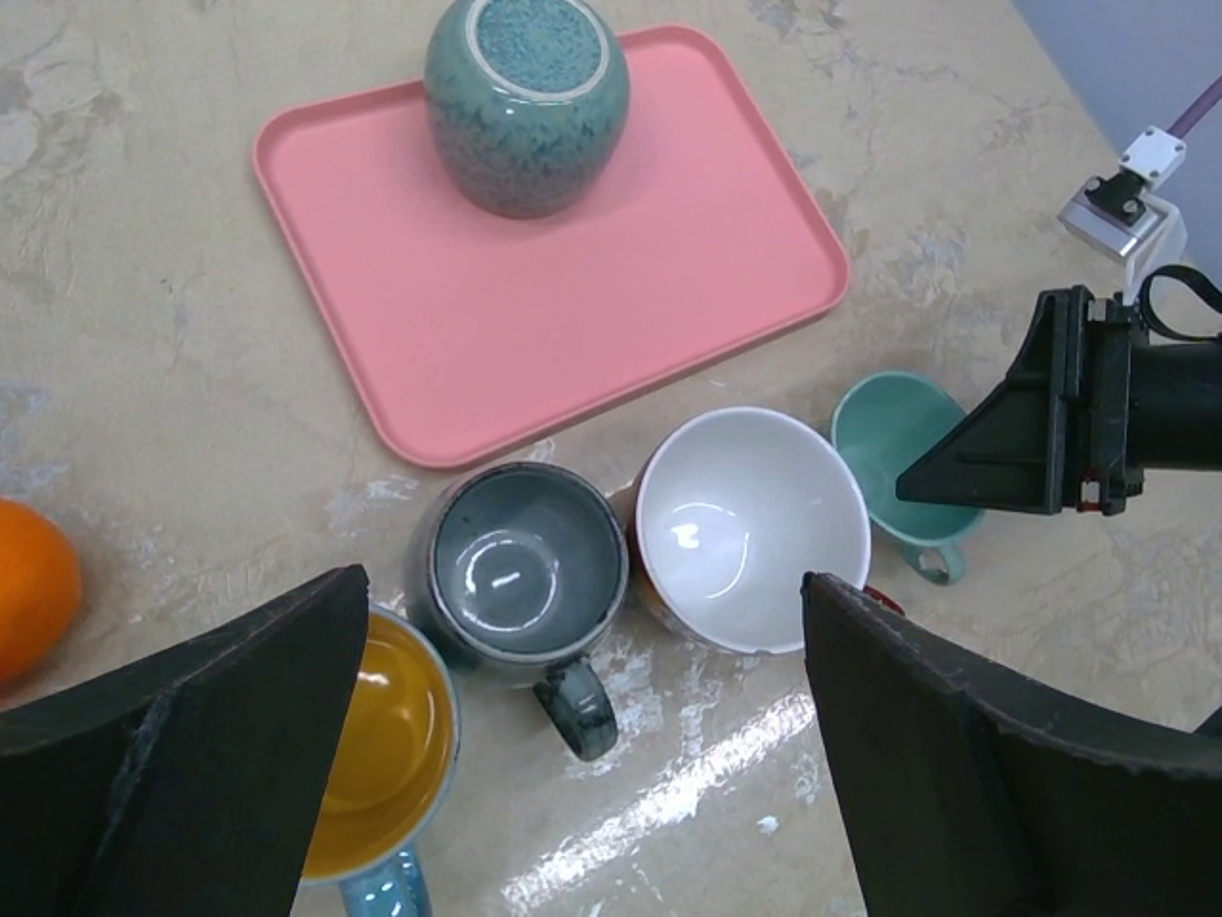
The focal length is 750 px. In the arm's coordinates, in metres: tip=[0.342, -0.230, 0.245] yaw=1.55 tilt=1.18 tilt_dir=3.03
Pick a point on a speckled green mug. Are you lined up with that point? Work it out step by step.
Speckled green mug: at (524, 75)
Where the gripper would land if lowered straight down: (510, 650)
Offset right in the image ≈ -0.008 m
Offset up in the image ≈ 0.267 m
Image right, in the arm's axes = (cos(yaw), sin(yaw)) = (cos(1.55), sin(1.55)) = (0.021, 1.000)
Image up, in the arm's axes = (-sin(yaw), cos(yaw)) = (-1.000, 0.021)
Move = offset right × image right + offset up × image up = -0.008 × (0.021, 1.000) + 0.267 × (-1.000, 0.021) = (-0.267, -0.002) m
New position = tip + move = (0.342, -0.230) + (-0.267, -0.002) = (0.075, -0.232) m
Length of the move = √((-0.267)² + (-0.002)²) = 0.267 m
Lined up (within 0.02 m)? 0.267 ≥ 0.02, so no
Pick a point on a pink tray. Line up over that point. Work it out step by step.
Pink tray: at (485, 329)
Where the gripper would land if lowered straight down: (510, 650)
Offset right in the image ≈ -0.014 m
Offset up in the image ≈ 0.176 m
Image right, in the arm's axes = (cos(yaw), sin(yaw)) = (cos(1.55), sin(1.55)) = (0.021, 1.000)
Image up, in the arm's axes = (-sin(yaw), cos(yaw)) = (-1.000, 0.021)
Move = offset right × image right + offset up × image up = -0.014 × (0.021, 1.000) + 0.176 × (-1.000, 0.021) = (-0.176, -0.010) m
New position = tip + move = (0.342, -0.230) + (-0.176, -0.010) = (0.166, -0.240) m
Length of the move = √((-0.176)² + (-0.010)²) = 0.176 m
Already lined up (within 0.02 m)? 0.176 ≥ 0.02, so no
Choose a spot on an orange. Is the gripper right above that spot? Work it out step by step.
Orange: at (41, 568)
Where the gripper would land if lowered straight down: (510, 650)
Offset right in the image ≈ -0.176 m
Offset up in the image ≈ 0.028 m
Image right, in the arm's axes = (cos(yaw), sin(yaw)) = (cos(1.55), sin(1.55)) = (0.021, 1.000)
Image up, in the arm's axes = (-sin(yaw), cos(yaw)) = (-1.000, 0.021)
Move = offset right × image right + offset up × image up = -0.176 × (0.021, 1.000) + 0.028 × (-1.000, 0.021) = (-0.032, -0.175) m
New position = tip + move = (0.342, -0.230) + (-0.032, -0.175) = (0.310, -0.405) m
Length of the move = √((-0.032)² + (-0.175)²) = 0.178 m
Lined up (within 0.02 m)? 0.178 ≥ 0.02, so no
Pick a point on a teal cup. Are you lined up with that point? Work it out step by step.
Teal cup: at (892, 415)
Where the gripper would land if lowered straight down: (510, 650)
Offset right in the image ≈ 0.213 m
Offset up in the image ≈ 0.136 m
Image right, in the arm's axes = (cos(yaw), sin(yaw)) = (cos(1.55), sin(1.55)) = (0.021, 1.000)
Image up, in the arm's axes = (-sin(yaw), cos(yaw)) = (-1.000, 0.021)
Move = offset right × image right + offset up × image up = 0.213 × (0.021, 1.000) + 0.136 × (-1.000, 0.021) = (-0.132, 0.216) m
New position = tip + move = (0.342, -0.230) + (-0.132, 0.216) = (0.210, -0.014) m
Length of the move = √((-0.132)² + 0.216²) = 0.253 m
Lined up (within 0.02 m)? 0.253 ≥ 0.02, so no
